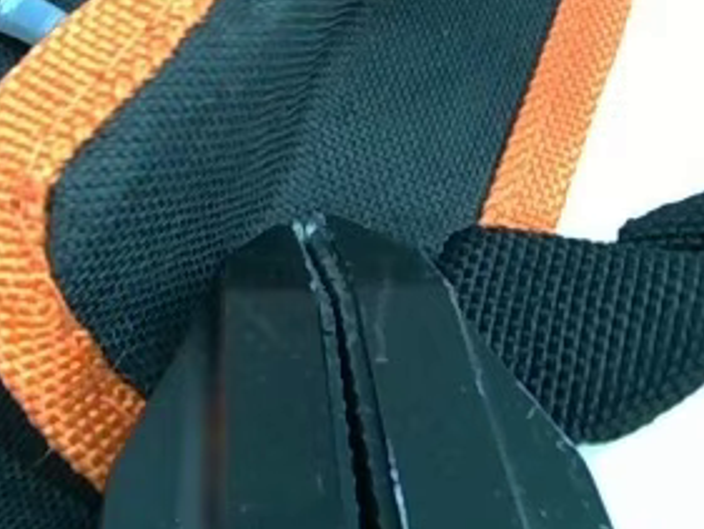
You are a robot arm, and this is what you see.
Operator: In this picture, how far from the camera is the spot at 482,244 in centimetres? Answer in JSON.
Robot: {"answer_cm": 10.4}
Operator: Compute the norm of the vector from the spot at 113,184 to the black strap at 675,269. Report lengths in centimetres. Answer in JSON.
Robot: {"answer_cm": 5.6}
Operator: Now determine: the spot at 579,179 or the black strap at 675,269, which is farther from the camera? Answer in JSON.
Robot: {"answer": "spot at 579,179"}
Operator: From the camera, how far is the spot at 113,184 in centimetres? Answer in JSON.
Robot: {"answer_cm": 9.0}
